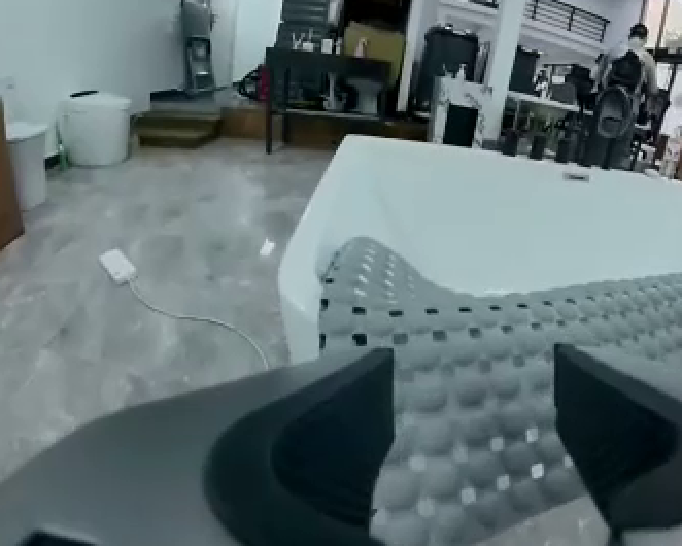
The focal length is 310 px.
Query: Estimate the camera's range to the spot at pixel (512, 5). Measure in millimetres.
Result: 1974 millimetres
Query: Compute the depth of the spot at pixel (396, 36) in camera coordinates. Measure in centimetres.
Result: 250.2 centimetres
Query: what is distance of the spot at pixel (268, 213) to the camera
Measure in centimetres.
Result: 179.1 centimetres
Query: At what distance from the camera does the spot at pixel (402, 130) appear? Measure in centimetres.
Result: 287.0 centimetres
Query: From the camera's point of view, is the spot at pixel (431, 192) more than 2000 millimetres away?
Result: no
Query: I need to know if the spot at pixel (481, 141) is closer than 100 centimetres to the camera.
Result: no
